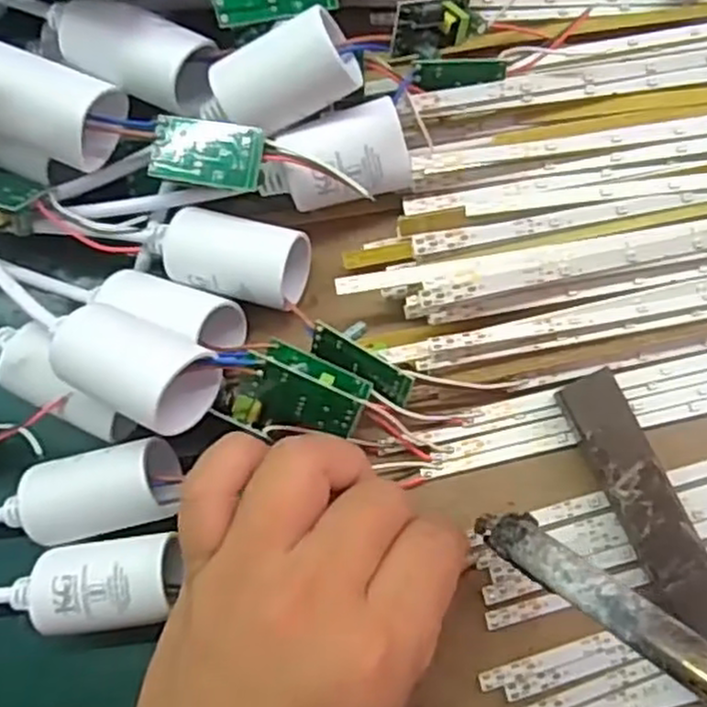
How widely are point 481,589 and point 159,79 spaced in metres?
0.201

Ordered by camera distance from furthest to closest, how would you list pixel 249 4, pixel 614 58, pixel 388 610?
pixel 614 58 → pixel 249 4 → pixel 388 610

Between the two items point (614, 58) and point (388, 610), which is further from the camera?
point (614, 58)

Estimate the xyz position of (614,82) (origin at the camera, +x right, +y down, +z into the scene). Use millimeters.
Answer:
(102, -105, 267)

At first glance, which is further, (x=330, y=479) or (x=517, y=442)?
(x=517, y=442)

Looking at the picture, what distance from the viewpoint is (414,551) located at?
0.205m

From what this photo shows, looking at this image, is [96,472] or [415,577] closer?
[415,577]

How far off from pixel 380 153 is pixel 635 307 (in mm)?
105

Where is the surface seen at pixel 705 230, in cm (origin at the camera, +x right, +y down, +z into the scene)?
(12.9, -4.5, 24.7)

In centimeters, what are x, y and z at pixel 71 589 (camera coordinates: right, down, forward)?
(-8.6, 7.4, 25.0)

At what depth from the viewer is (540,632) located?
0.815ft

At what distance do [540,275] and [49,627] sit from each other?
19.5 cm

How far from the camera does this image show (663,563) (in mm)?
229

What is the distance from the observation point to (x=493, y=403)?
0.261 meters

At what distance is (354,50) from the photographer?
257 millimetres

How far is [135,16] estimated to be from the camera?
0.824 feet

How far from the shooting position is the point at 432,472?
260 mm

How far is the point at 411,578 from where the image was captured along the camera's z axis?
0.652 ft

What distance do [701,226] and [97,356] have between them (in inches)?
8.17

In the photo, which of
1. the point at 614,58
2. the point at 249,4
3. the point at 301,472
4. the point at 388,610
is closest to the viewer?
the point at 388,610

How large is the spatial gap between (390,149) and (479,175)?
1.46 inches

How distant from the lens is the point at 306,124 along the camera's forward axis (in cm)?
25.6

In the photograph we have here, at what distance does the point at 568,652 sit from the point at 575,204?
0.524ft
